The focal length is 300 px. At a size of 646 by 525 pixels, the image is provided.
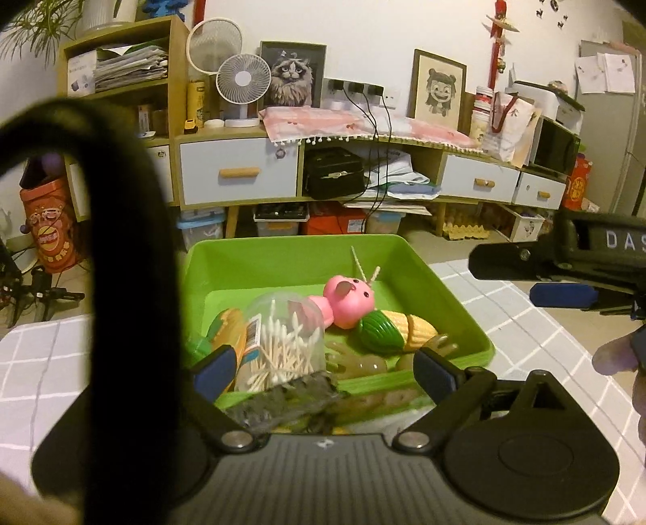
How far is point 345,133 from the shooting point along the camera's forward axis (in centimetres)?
85.9

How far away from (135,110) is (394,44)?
3.360ft

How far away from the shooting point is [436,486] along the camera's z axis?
44 mm

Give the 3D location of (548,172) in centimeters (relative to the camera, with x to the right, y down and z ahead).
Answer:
(117.1, -56.4, 117.0)

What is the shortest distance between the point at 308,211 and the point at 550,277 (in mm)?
957

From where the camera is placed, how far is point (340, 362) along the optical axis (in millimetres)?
235

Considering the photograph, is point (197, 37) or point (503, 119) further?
point (503, 119)

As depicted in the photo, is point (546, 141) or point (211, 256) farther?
point (546, 141)

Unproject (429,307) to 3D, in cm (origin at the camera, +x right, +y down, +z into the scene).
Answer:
(11.1, 2.9, 30.4)

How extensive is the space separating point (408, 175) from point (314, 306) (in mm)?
947

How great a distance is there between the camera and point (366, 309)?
28.9cm

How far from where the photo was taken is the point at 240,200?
2.956 ft

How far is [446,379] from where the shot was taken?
105 mm

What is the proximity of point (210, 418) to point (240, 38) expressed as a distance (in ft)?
3.77

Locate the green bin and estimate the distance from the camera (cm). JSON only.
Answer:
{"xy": [291, 259], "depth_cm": 34.7}

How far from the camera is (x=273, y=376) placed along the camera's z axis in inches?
7.52

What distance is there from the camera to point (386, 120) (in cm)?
93.4

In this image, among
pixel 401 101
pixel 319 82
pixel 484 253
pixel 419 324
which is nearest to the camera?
pixel 484 253
